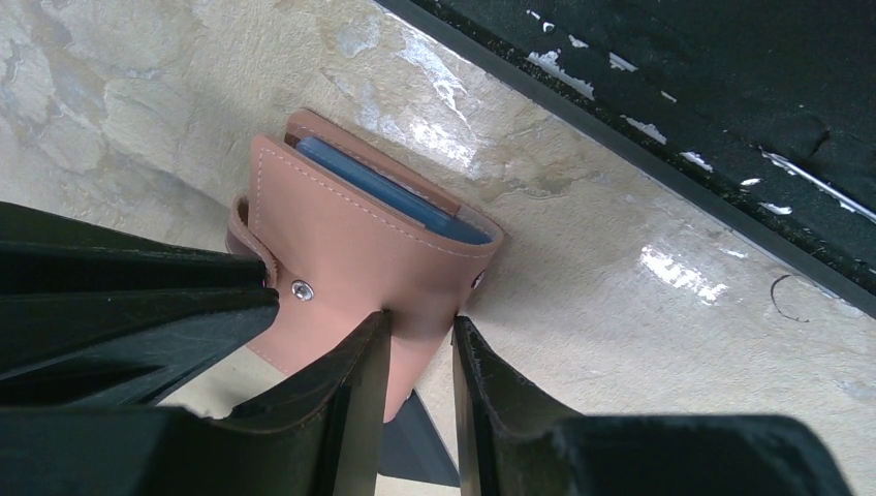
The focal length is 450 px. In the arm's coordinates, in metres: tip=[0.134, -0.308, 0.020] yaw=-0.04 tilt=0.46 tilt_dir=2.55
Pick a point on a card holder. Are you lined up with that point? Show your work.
Card holder: at (354, 252)
Where the gripper would land: (421, 324)
Offset right in the picture: about -0.020 m
Offset up in the picture: about 0.025 m
Picture right, in the arm's axes = (cos(yaw), sin(yaw)) = (cos(-0.04), sin(-0.04)) = (0.999, -0.040)
Picture up, in the arm's axes = (-sin(yaw), cos(yaw)) = (0.040, 0.999)
Move = offset right * picture right + offset up * picture up = -0.020 * (0.999, -0.040) + 0.025 * (0.040, 0.999) = (-0.019, 0.026) m
Target = tip + move = (0.134, -0.308) + (-0.019, 0.026) = (0.115, -0.282) m
Length of the move = sqrt((-0.019)^2 + 0.026^2) = 0.032 m
Lined up (within 0.02 m)? 0.032 >= 0.02, so no
